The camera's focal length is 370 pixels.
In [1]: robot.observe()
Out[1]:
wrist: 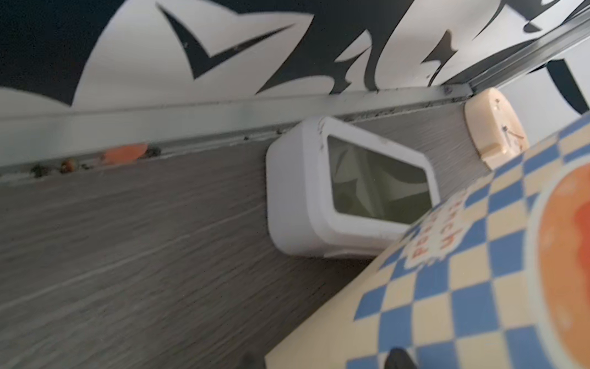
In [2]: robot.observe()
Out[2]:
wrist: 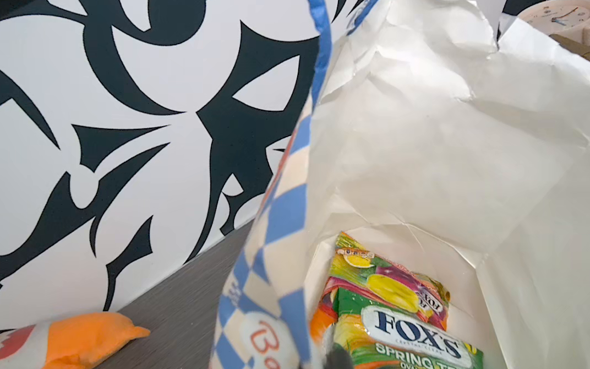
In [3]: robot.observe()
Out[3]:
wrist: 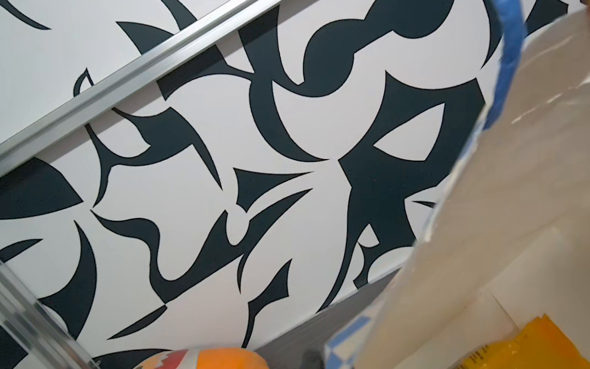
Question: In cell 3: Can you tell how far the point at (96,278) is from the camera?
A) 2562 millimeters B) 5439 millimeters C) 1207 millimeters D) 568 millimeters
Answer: D

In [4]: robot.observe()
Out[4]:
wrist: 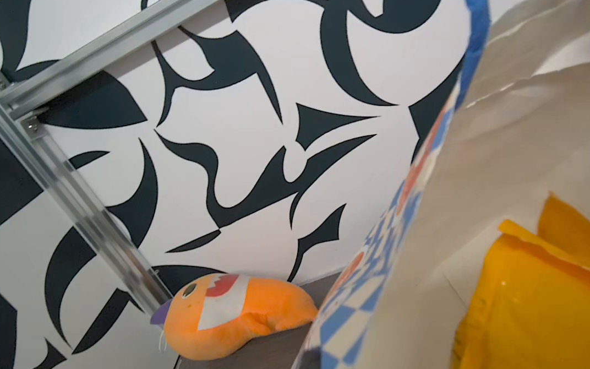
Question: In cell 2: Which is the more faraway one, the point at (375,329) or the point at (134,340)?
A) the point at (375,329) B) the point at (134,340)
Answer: B

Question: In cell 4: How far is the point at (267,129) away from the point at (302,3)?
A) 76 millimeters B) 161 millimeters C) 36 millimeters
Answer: B

